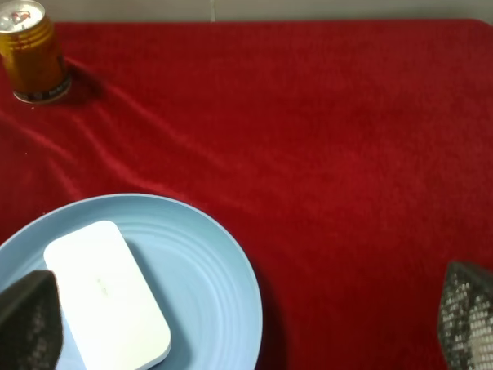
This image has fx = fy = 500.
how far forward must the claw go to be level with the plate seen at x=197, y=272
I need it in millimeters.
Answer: about 245 mm
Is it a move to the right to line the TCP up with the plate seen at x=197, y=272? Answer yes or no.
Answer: no
